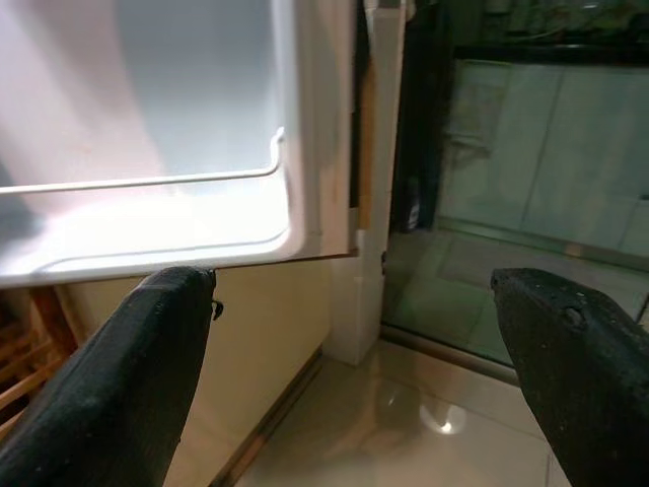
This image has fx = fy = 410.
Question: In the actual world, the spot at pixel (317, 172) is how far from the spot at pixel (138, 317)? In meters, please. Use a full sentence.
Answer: The spot at pixel (138, 317) lies at a distance from the spot at pixel (317, 172) of about 0.205m.

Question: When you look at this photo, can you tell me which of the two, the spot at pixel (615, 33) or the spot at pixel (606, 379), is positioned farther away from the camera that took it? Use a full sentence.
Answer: Measured from the camera, the farther of the spot at pixel (615, 33) and the spot at pixel (606, 379) is the spot at pixel (615, 33).

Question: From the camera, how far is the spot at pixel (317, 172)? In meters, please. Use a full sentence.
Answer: The estimated depth of the spot at pixel (317, 172) from the camera is 0.265m.

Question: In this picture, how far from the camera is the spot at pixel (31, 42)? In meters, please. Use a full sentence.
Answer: The distance from the camera to the spot at pixel (31, 42) is 0.233m.

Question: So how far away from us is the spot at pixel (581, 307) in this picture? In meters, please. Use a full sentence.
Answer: The range from the camera to the spot at pixel (581, 307) is 0.072m.

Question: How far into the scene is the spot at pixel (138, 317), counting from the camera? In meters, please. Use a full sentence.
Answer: From the look of it, the spot at pixel (138, 317) is 0.069m from the camera.

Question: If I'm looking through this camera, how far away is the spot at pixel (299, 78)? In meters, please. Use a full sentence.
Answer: From the viewpoint of this photo, the spot at pixel (299, 78) is 0.224m away.

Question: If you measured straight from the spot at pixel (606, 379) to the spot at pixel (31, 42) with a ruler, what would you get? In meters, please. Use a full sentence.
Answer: distance from the spot at pixel (606, 379) to the spot at pixel (31, 42) is roughly 0.299m

